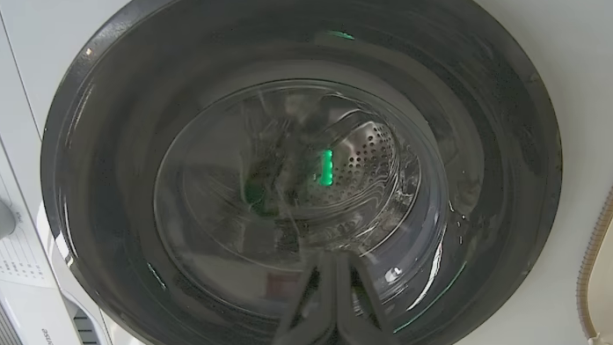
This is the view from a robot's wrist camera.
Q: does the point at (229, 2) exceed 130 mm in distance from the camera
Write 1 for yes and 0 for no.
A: 1
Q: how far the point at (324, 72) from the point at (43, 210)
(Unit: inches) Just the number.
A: 12.0
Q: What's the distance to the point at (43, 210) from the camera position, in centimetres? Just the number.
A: 43.0
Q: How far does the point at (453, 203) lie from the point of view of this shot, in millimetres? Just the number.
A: 415
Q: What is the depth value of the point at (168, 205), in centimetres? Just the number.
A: 43.0
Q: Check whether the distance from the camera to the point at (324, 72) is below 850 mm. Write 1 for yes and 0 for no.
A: 1
